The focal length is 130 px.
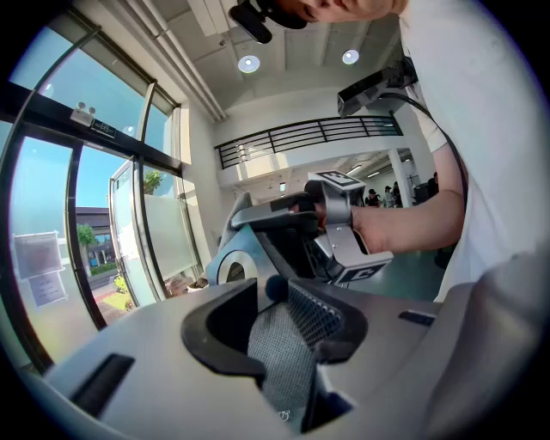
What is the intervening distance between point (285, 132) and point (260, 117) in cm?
59.6

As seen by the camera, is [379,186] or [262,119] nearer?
[262,119]

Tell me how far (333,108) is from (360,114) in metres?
0.723

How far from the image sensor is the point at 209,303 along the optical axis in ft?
0.215

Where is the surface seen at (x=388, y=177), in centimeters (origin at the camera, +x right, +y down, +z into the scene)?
(363.4, -132.1, 324.8)

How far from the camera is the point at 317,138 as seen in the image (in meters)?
2.225

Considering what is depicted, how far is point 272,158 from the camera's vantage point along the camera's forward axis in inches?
90.26

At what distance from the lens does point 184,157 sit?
1.708 meters

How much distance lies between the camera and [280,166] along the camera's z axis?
90.65 inches

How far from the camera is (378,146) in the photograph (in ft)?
6.933

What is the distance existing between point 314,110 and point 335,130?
581mm

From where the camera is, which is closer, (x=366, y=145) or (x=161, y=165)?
(x=161, y=165)

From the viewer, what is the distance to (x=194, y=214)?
1.815 metres

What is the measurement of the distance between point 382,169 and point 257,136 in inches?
142.19

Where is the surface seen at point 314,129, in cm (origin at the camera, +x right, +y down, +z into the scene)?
(80.7, -176.1, 219.2)

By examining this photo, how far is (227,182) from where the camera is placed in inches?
94.54

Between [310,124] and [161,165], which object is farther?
[310,124]

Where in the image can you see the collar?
(225, 266)
